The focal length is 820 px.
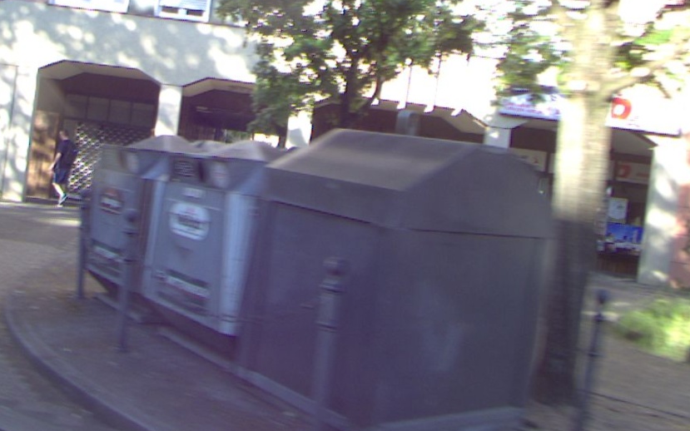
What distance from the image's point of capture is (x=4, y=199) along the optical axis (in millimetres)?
18848

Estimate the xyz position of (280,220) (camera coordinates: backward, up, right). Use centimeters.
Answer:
(-534, -3, -43)

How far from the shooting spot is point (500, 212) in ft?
17.6

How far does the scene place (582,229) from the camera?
6692 mm

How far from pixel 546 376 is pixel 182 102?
1649 centimetres

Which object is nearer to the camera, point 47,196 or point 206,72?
point 206,72

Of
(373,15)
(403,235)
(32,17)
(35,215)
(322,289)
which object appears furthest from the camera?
(32,17)

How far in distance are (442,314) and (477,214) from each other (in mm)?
629

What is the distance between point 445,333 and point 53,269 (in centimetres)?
586

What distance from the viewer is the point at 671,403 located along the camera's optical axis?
7715 mm

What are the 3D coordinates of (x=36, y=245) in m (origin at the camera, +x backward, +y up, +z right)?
(-12.17, -0.46, -4.78)

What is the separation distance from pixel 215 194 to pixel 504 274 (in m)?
2.05

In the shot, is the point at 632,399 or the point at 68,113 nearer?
the point at 632,399

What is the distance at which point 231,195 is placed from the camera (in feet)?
19.2

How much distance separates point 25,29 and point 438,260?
54.5 feet

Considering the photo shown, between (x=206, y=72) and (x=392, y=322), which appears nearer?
(x=392, y=322)

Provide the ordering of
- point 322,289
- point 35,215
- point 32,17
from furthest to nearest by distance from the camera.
point 32,17, point 35,215, point 322,289

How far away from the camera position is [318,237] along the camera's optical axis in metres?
5.08

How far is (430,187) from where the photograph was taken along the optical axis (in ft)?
16.0

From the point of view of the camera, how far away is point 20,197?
18.9 m

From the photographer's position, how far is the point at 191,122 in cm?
2193

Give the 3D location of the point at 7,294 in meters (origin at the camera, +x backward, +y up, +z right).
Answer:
(-8.14, -0.81, -3.50)

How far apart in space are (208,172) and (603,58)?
10.4ft
